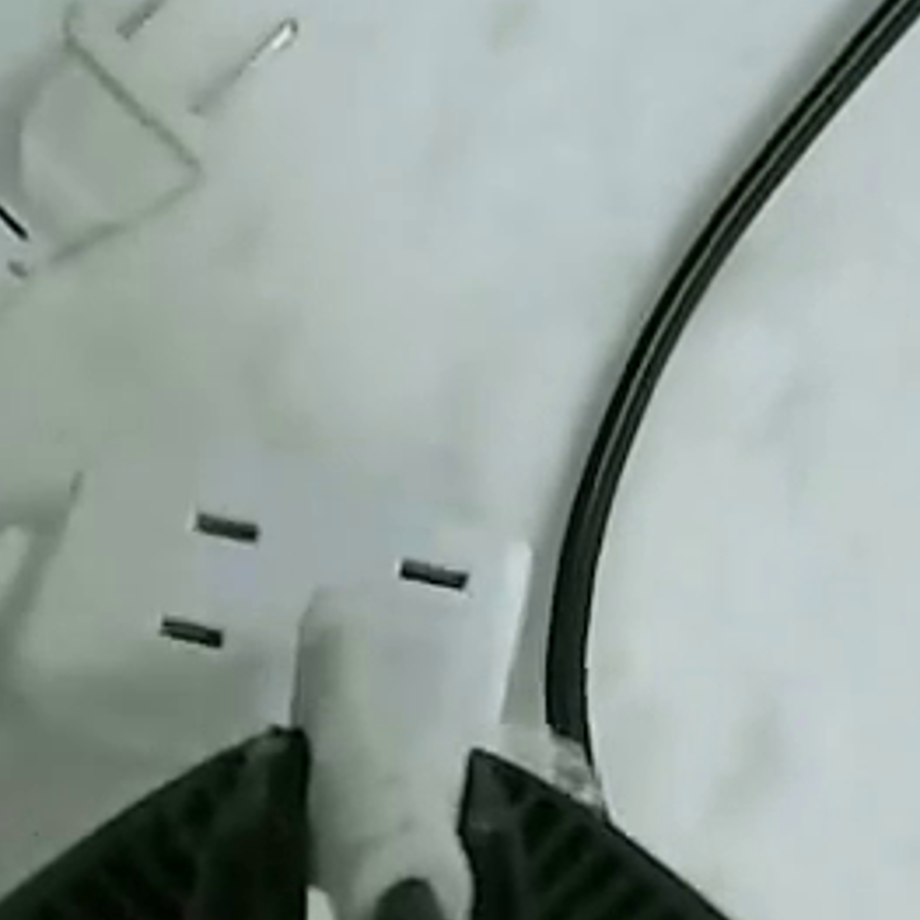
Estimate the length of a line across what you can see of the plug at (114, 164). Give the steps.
Real size ≈ 1.9 cm
Edge pixels: (30, 109), (170, 201)
Size in pixels = √((170 - 30)² + (201 - 109)²) = 168 px
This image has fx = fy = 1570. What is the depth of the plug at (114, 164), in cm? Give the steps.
Depth = focal length · real size / size in pixels = 1570 · 1.9 / 168 = 17.8 cm
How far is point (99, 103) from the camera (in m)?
0.183
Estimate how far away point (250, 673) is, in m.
0.167
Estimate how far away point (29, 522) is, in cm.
17.7
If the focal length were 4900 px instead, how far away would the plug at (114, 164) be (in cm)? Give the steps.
Depth = focal length · real size / size in pixels = 4900 · 1.9 / 168 = 55.4 cm
